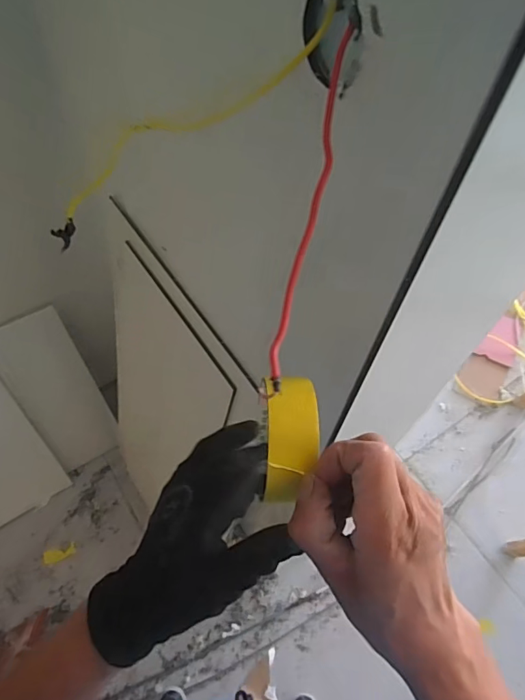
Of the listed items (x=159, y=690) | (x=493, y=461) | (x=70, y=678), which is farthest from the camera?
(x=493, y=461)

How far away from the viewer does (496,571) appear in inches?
52.23

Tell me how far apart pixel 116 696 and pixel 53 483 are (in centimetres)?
59.5

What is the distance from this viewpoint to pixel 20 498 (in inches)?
54.46

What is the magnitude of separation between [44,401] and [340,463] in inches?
50.11

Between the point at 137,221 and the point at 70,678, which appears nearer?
the point at 70,678

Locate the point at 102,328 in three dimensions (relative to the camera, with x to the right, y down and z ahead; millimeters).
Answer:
(-472, -63, 1362)

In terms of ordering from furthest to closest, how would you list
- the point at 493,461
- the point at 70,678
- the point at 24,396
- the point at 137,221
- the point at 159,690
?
the point at 493,461
the point at 24,396
the point at 159,690
the point at 137,221
the point at 70,678

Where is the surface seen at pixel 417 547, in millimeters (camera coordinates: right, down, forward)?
(78, 99, 232)

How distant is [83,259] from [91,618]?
1.085m

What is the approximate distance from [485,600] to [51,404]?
1370mm

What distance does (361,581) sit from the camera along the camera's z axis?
0.783 feet

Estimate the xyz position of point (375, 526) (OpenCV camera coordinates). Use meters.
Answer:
(0.057, 0.088, 0.231)

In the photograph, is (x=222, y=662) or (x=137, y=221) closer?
(x=137, y=221)

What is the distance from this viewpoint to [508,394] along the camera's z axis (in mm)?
1584

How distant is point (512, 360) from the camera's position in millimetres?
1598

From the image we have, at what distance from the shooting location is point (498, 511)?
1.394m

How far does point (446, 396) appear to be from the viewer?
5.250ft

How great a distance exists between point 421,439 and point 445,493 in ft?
0.623

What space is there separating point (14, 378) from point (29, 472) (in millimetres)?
307

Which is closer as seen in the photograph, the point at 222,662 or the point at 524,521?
the point at 222,662

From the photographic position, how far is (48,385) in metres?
1.313

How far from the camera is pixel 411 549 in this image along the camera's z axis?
0.757 ft
